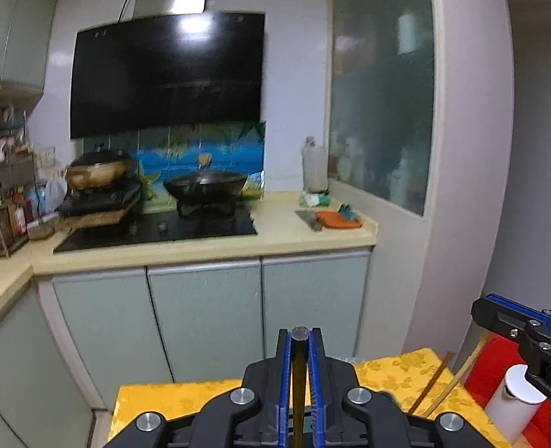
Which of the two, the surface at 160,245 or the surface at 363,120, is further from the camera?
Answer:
The surface at 363,120.
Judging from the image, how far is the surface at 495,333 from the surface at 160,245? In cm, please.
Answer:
90.2 cm.
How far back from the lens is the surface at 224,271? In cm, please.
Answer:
91.0 cm.
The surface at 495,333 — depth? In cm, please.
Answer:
13.1 cm.
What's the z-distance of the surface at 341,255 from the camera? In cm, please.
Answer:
98.2 cm.
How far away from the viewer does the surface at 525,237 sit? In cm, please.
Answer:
151.4 cm.
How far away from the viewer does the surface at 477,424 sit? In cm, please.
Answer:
34.3 cm.
